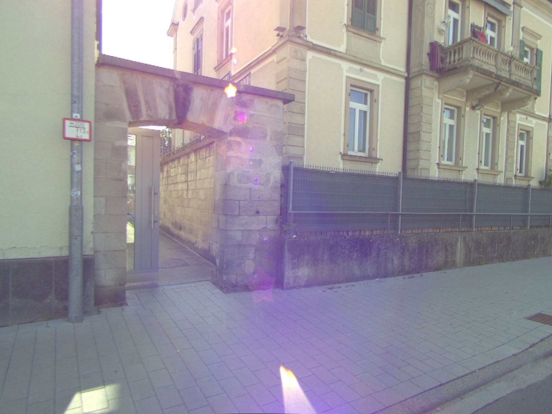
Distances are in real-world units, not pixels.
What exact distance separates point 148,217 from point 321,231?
2744 millimetres

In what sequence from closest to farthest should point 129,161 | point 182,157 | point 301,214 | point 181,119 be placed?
point 181,119
point 129,161
point 301,214
point 182,157

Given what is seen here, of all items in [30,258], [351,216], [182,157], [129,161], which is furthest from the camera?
[182,157]

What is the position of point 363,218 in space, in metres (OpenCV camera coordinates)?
(1.56, 0.20, 6.18)

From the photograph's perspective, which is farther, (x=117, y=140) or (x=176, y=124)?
(x=176, y=124)

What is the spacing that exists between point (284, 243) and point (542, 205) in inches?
353

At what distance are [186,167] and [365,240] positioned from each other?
437 cm

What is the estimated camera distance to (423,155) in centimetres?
1138

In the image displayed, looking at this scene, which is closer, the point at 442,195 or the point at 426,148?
the point at 442,195

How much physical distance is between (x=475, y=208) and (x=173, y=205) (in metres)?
7.56

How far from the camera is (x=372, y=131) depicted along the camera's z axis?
10833mm

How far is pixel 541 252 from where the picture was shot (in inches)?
378

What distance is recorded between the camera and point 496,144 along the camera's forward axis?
45.8 ft

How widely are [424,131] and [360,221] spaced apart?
6.75m

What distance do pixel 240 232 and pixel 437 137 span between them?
377 inches

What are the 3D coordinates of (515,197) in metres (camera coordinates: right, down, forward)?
(6.24, -0.22, 9.16)

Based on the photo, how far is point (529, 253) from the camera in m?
9.25

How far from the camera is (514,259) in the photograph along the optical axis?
8.38 metres

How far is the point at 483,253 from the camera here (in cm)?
807

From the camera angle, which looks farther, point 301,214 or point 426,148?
point 426,148

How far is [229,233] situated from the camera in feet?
15.6

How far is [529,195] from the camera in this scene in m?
9.55

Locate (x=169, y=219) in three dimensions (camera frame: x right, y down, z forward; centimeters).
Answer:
(-302, 35, 948)
